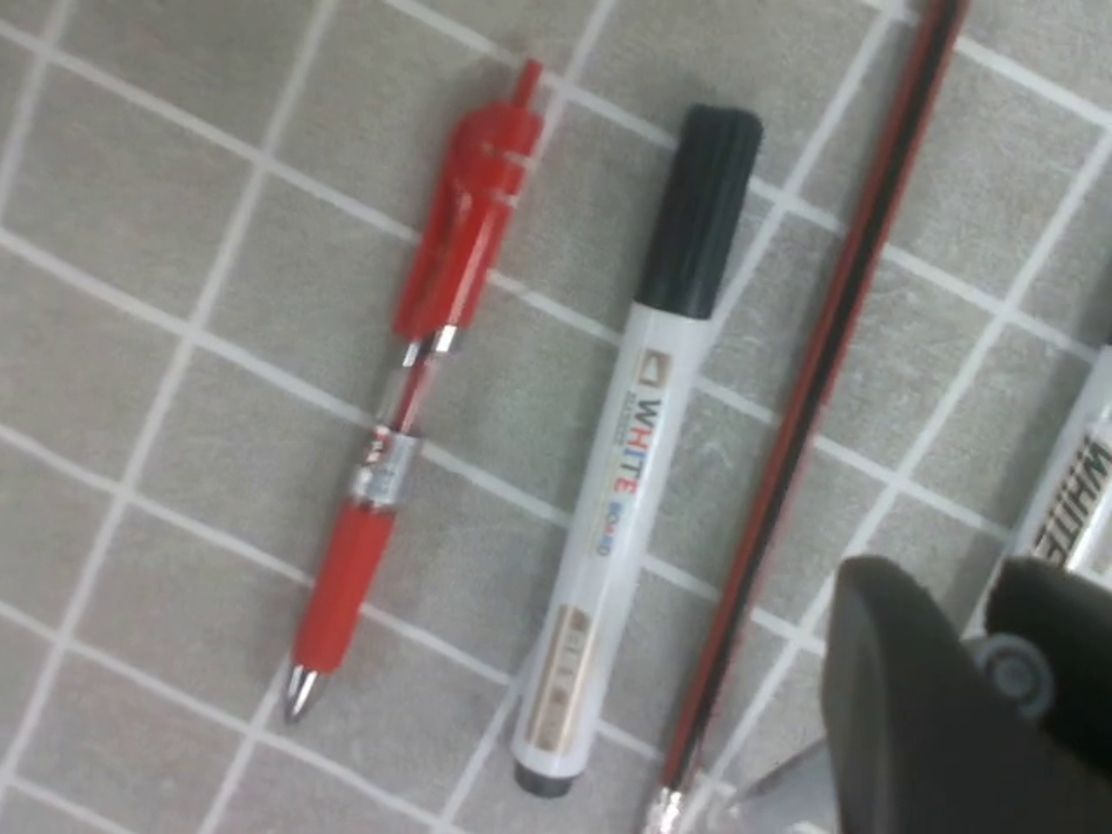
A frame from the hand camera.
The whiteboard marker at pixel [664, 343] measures 16mm across.
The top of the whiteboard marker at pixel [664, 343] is 15mm above the floor.
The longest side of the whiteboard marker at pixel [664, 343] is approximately 145mm.
